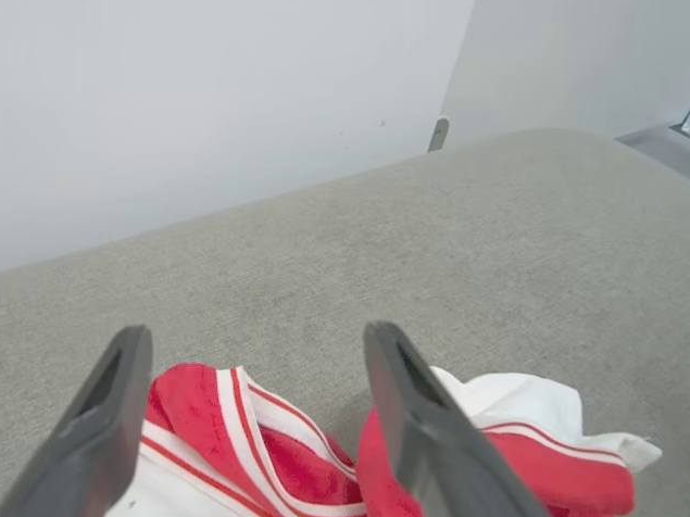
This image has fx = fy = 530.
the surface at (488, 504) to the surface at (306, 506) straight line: 7.7 in
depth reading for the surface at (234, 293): 14.9 in
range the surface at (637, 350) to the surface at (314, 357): 9.2 in
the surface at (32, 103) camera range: 16.0 in
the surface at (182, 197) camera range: 22.1 in
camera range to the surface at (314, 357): 13.4 in
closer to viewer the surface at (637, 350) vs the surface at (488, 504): The surface at (488, 504)
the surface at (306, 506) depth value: 9.5 in
